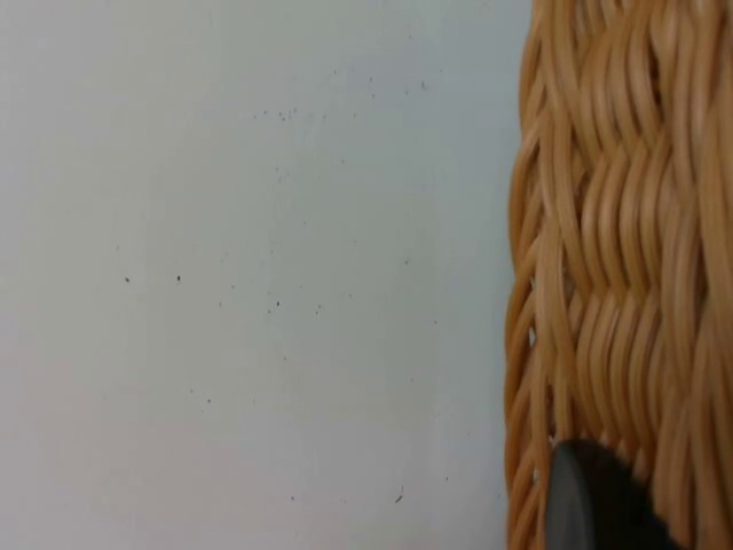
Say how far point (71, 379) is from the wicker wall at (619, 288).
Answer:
Around 6.0 inches, point to point.
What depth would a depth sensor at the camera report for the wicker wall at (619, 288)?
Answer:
About 4.4 inches from the camera.
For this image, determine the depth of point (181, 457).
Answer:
Around 8.5 inches.
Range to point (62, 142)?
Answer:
Close to 7.8 inches.
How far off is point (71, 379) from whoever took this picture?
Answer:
It's about 7.8 inches away.
